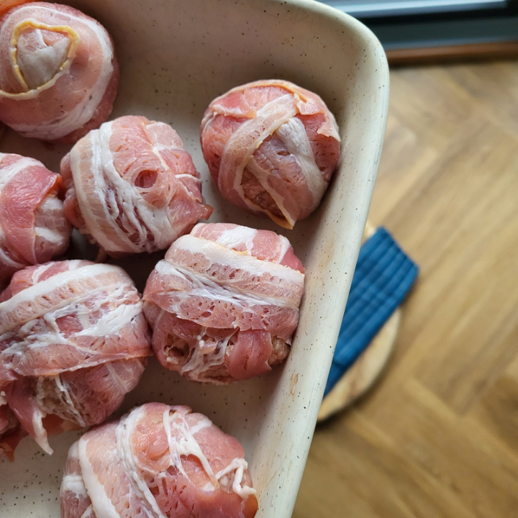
How far from the camera would you say the spot at (393, 39) is? Measure in millimetres.
472 mm.
Please tell me the depth of the raw pork meat at (224, 302) as seen from the camera. Measure in millimetres.
322 mm.
Distance of the blue striped trivet from the lens? Measure in millimetres.
443 mm.
